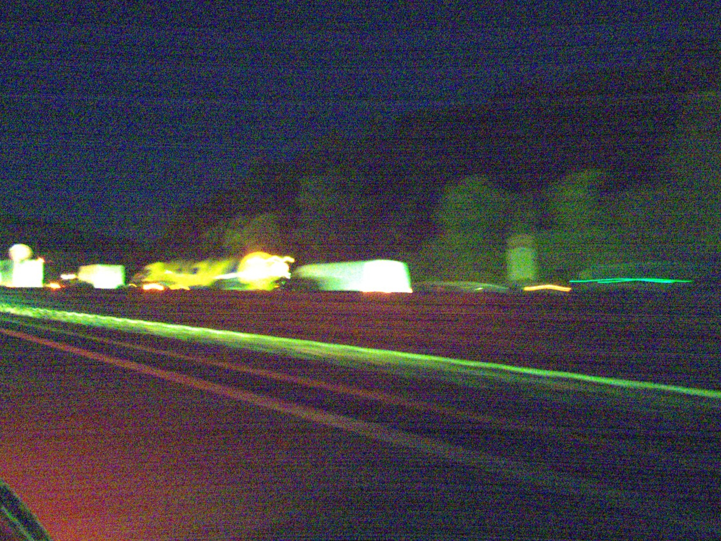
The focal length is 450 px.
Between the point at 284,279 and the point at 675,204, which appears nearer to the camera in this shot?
the point at 284,279

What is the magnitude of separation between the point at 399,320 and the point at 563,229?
26.6 metres

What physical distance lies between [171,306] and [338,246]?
6544cm

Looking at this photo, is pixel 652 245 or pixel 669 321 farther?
pixel 652 245

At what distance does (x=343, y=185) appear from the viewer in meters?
78.0

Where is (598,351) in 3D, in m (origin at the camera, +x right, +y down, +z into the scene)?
(2.29, 0.76, 4.35)

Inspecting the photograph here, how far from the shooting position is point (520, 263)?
27.9 meters

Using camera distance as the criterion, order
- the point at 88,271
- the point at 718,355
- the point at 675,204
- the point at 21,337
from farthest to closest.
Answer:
the point at 88,271 > the point at 675,204 > the point at 21,337 > the point at 718,355

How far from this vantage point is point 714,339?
12.2ft

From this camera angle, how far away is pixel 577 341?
176 inches

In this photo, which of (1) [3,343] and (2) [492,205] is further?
(2) [492,205]

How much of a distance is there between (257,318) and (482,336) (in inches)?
161

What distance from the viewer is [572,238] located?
1131 inches

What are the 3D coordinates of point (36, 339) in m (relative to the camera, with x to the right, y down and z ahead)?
(-8.63, 1.79, 11.94)

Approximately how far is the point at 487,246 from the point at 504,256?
183cm

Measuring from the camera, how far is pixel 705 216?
2354cm

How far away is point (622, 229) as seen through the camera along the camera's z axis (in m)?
27.2

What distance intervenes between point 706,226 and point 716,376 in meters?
25.7

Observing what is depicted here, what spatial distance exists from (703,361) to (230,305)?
6.92 metres

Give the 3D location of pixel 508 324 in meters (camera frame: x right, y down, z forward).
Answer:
(1.63, 0.58, 4.98)

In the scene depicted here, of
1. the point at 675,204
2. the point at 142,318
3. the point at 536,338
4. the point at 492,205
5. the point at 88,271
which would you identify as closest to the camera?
the point at 536,338

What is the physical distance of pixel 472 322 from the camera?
17.1 feet

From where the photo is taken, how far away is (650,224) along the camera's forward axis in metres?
26.7
